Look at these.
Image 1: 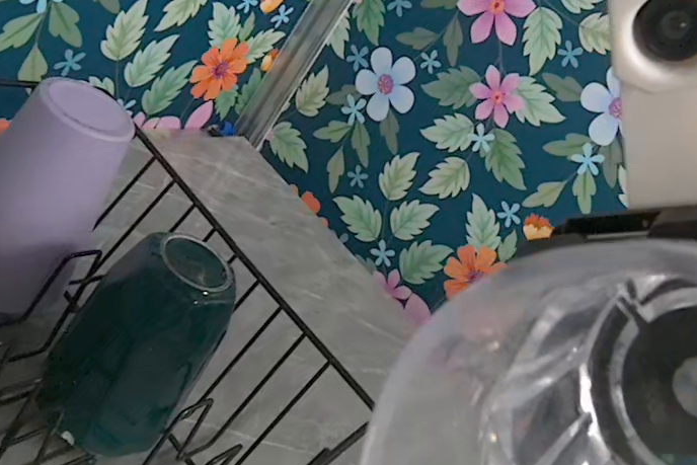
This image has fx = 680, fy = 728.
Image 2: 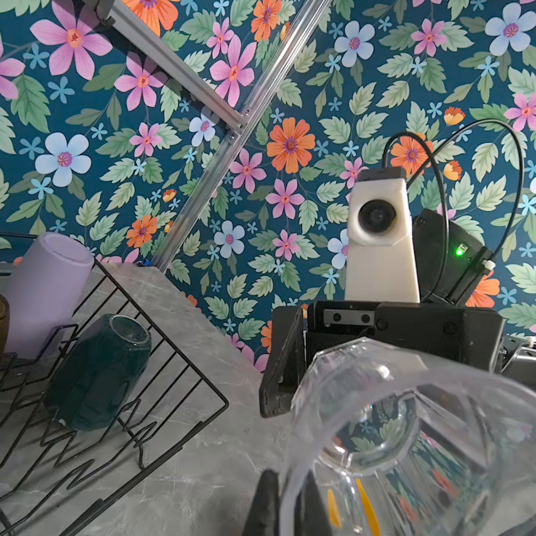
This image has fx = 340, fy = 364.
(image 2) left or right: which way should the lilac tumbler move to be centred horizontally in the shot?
right

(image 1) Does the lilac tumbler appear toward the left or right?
left

